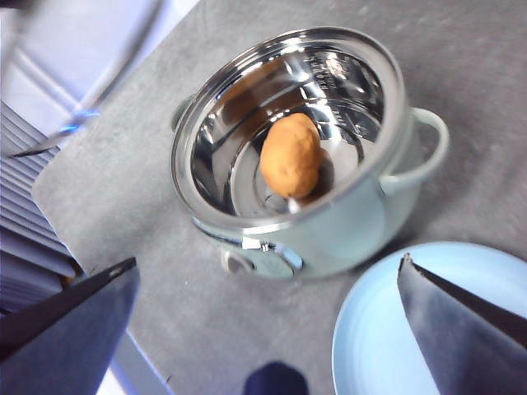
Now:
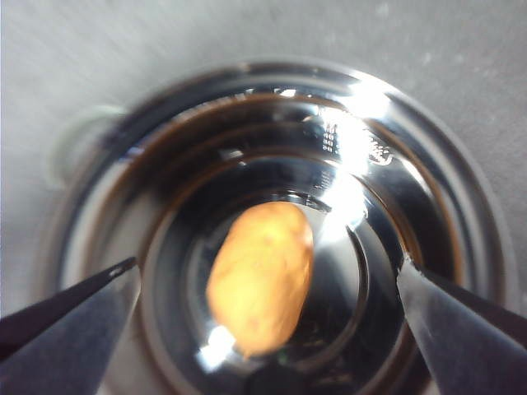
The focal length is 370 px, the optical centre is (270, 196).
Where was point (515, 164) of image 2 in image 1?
[474, 72]
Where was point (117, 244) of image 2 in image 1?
[210, 158]
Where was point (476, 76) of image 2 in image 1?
[438, 29]
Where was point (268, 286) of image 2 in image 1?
[287, 148]
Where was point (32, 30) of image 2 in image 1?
[153, 98]
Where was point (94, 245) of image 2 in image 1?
[198, 154]
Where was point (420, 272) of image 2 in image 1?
on the gripper
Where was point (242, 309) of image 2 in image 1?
[276, 164]
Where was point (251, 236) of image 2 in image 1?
[277, 130]
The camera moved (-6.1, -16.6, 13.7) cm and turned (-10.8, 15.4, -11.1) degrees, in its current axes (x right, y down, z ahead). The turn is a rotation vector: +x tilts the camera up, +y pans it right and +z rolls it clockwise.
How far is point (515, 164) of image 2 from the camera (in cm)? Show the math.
Match in image 1: (474, 72)
Lens distortion: small
Corrected for the turn = (474, 72) rotated by (10.8, -15.4, 11.1) degrees = (393, 40)
Shift in y = 40 - 164 = -124 px
Pixels from centre = 40 - 196 = -156 px
Depth = (focal length * move down - pixels from centre * move ahead) / shift = (370 * (-16.6) - (-156) * 13.7) / (-124) = (-6142 - (-2137.2)) / (-124) = -4004.8 / (-124) = 32.3 cm
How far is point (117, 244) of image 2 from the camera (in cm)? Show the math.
Match in image 1: (210, 158)
Lens distortion: small
Corrected for the turn = (210, 158) rotated by (10.8, -15.4, 11.1) degrees = (113, 56)
Shift in y = 56 - 244 = -188 px
Pixels from centre = 56 - 196 = -140 px
Depth = (focal length * move down - pixels from centre * move ahead) / shift = (370 * (-16.6) - (-140) * 13.7) / (-188) = (-6142 - (-1918)) / (-188) = -4224 / (-188) = 22.5 cm
